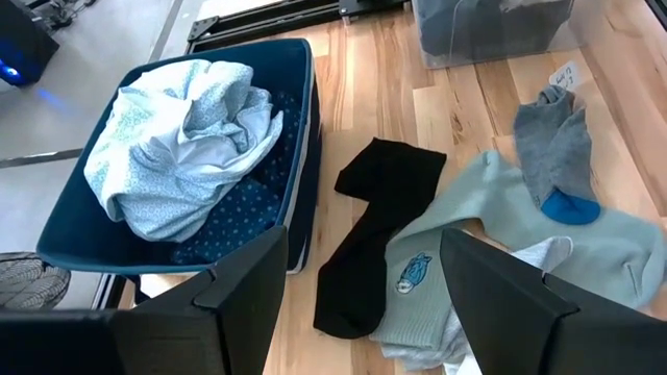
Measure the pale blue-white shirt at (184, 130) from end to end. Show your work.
True size ≈ 22.7 cm
Edge pixels: (107, 215), (245, 64)
Size in the image = √((245 - 107)² + (215 - 64)²) = 205 px
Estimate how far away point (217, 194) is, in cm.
36.1
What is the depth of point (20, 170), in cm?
220.6
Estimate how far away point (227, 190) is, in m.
0.36
